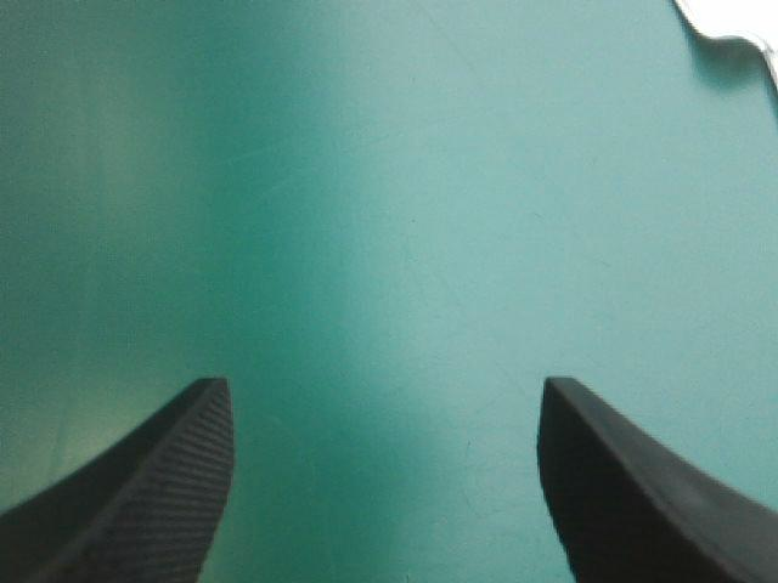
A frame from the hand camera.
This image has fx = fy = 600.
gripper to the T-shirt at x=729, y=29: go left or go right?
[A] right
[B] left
A
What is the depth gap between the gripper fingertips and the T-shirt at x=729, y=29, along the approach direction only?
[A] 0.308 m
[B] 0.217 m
A
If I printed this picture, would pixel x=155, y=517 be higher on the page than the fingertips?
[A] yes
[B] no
B
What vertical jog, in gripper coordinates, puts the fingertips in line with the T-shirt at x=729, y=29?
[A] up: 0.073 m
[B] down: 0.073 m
A
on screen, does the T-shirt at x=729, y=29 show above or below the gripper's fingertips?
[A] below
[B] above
B
